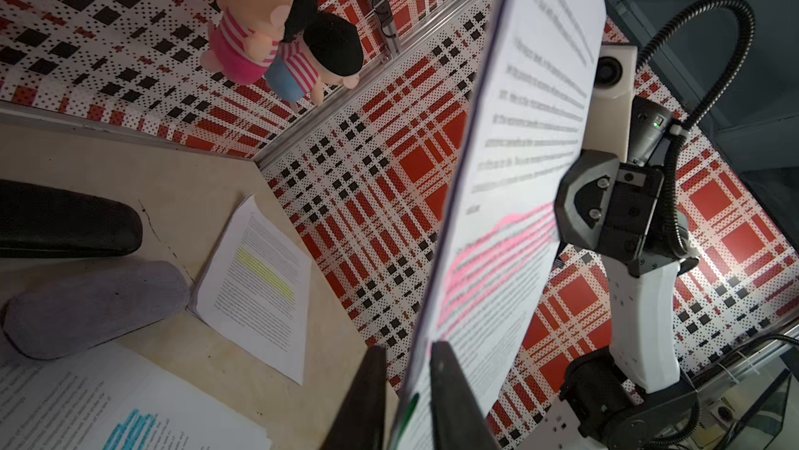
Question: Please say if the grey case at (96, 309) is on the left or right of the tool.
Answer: Left

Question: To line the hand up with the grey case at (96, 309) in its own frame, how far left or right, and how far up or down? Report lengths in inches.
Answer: Left 11.0 inches and down 5.5 inches

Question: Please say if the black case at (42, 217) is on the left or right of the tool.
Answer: Left

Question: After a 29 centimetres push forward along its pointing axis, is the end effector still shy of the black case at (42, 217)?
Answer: No

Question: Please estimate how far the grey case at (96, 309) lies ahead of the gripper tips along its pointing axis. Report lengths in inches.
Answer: Approximately 5.6 inches

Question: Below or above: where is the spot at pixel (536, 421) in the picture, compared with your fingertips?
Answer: Below

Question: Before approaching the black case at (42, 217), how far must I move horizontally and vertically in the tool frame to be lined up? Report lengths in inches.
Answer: Left 13.3 inches and down 2.9 inches

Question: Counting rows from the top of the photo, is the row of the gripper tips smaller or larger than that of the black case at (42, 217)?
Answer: Larger

